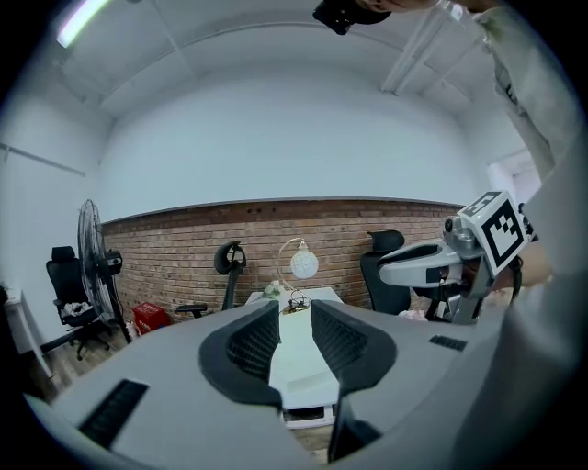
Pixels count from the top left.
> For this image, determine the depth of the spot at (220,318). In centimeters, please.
Depth: 7.6 cm.
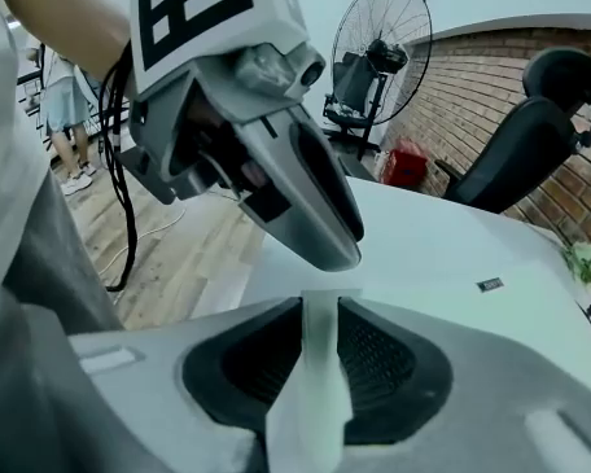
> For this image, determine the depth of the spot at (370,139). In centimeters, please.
Depth: 237.5 cm.
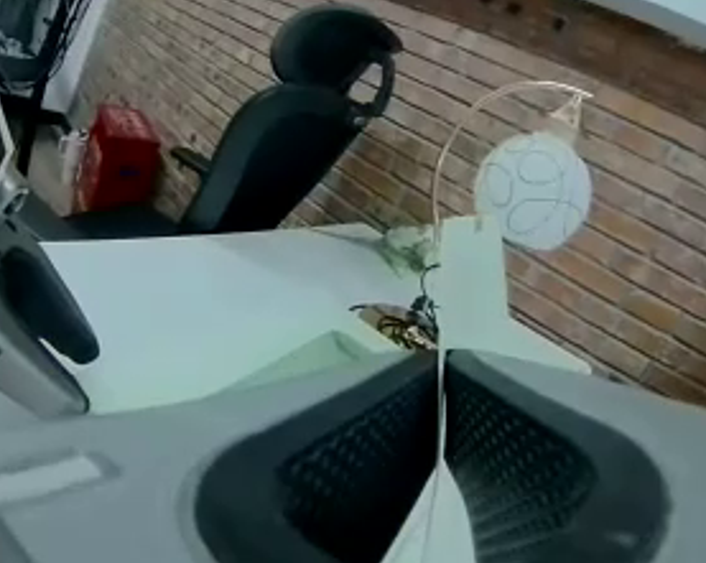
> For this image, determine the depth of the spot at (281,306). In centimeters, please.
Depth: 52.9 cm.
